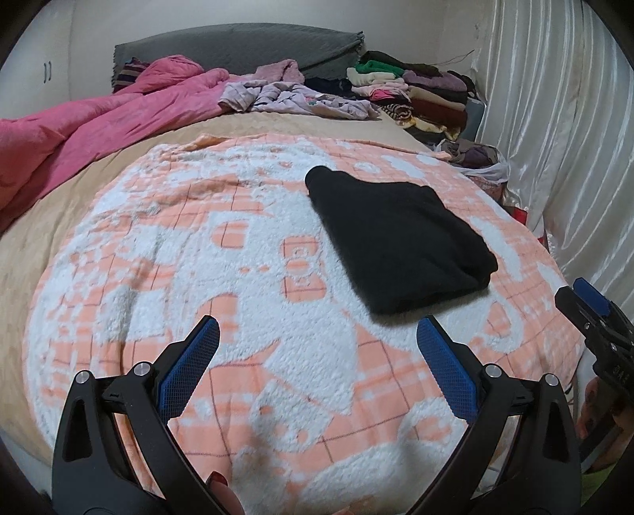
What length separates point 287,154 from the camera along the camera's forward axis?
1.686ft

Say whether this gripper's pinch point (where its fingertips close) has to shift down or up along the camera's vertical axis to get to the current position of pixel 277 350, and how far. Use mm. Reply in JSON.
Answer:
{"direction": "down", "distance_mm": 51}

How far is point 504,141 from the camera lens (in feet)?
4.189

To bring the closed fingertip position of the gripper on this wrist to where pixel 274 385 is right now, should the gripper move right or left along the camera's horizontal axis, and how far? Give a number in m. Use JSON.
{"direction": "left", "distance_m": 0.035}

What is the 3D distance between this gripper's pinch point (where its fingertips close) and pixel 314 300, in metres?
0.118

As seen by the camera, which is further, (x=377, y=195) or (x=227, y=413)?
(x=377, y=195)

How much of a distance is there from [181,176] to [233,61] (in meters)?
1.723

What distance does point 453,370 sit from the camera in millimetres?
72

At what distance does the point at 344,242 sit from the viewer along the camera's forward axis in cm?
28.8

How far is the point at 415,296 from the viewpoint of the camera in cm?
22.1

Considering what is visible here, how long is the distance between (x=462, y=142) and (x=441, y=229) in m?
1.598

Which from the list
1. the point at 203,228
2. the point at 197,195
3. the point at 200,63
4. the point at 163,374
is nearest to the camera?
the point at 163,374

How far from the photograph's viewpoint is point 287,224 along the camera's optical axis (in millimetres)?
335

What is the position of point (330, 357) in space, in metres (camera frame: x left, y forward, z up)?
(-0.012, 0.203, -0.094)

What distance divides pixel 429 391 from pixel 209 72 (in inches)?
68.56

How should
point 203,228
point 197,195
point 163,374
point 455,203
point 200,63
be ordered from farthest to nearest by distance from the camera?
point 200,63, point 455,203, point 197,195, point 203,228, point 163,374

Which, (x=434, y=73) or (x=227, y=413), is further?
(x=434, y=73)

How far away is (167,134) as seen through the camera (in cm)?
63.1

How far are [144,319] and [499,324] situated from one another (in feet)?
1.371

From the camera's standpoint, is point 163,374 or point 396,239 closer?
point 163,374

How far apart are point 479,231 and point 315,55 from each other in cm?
194.5

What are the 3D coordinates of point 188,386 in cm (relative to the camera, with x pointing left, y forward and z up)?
(4.9, 7.3, -5.1)

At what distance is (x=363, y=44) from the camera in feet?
4.965

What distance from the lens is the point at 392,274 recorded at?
0.774 feet

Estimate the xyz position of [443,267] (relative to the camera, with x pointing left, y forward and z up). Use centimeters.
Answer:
(-14.2, 24.7, -1.7)

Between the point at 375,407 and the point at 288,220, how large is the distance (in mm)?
262

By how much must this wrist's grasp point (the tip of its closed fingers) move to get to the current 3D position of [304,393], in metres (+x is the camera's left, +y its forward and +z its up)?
(0.010, 0.047, -0.082)
